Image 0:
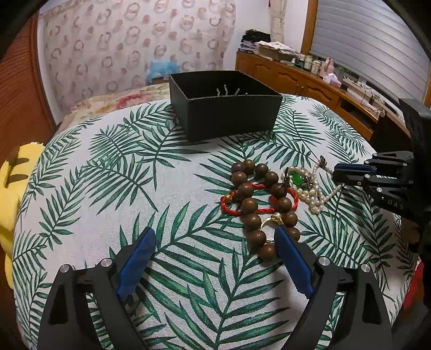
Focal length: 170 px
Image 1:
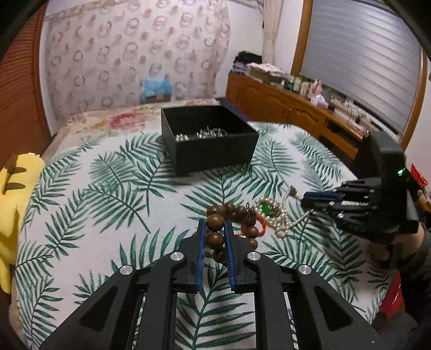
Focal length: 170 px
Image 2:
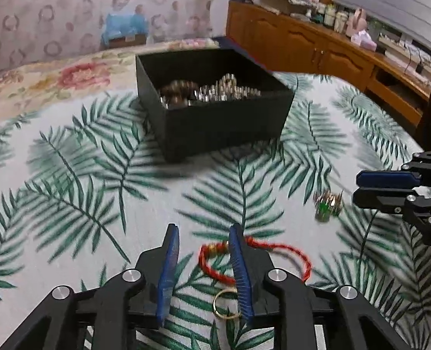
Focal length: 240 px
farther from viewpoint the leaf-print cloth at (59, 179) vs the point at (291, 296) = The leaf-print cloth at (59, 179)
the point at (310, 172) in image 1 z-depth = 286 millimeters
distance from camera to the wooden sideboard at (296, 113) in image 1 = 1269 millimeters
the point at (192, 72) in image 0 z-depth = 228 millimeters
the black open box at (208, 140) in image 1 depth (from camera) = 206 millimeters
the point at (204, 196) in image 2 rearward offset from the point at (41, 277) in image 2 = 67 millimeters
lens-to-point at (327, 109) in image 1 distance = 1152 millimeters
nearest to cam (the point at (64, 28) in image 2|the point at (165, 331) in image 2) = The point at (165, 331) in image 2
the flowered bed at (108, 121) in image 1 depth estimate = 928 millimeters
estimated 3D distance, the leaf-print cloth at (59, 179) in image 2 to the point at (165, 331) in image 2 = 152 millimeters
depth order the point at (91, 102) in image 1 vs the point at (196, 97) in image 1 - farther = The point at (196, 97) in image 1
